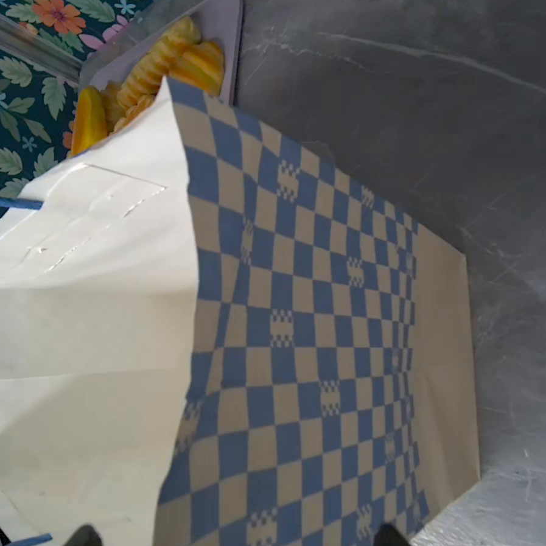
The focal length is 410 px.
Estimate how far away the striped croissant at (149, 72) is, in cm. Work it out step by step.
True span ≈ 14.3 cm
Opposite edges: (121, 107), (193, 22)
Apparent span = √((193 − 121)² + (107 − 22)²) = 111 px
Distance = focal length × true span ÷ apparent span = 410 × 14.3 ÷ 111 = 52.8 cm
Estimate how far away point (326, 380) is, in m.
0.149
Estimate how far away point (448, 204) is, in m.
0.316
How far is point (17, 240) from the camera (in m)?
0.203
